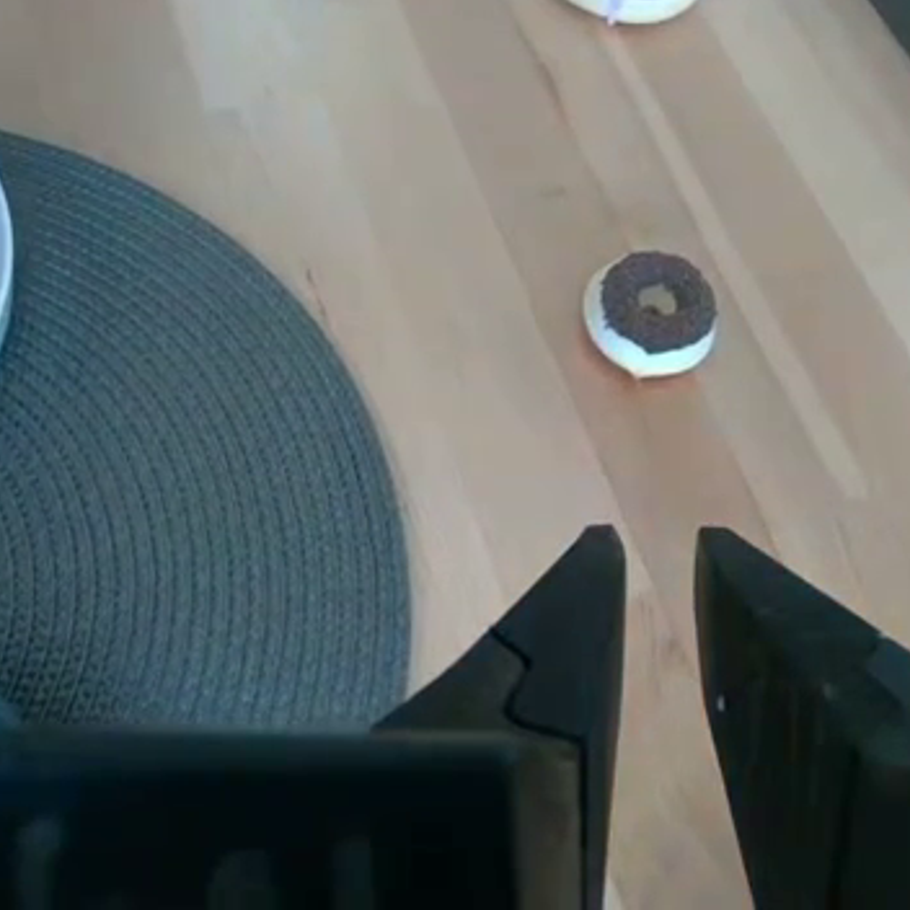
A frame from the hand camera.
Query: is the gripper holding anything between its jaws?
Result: no, there's nothing between the jaws.
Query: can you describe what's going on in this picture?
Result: a dark gripper reaches in from the bottom, with its two jaws apart and nothing between them. past them is a little donut with dark brown topping, and a round woven placemat is on the left. a bit of another pale item shows at the top, and the edge of something white peeks in at the left.
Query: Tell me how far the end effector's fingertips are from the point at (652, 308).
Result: 21.1 cm from the fingertips.
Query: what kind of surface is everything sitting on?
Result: it's a light wooden surface with visible planks.
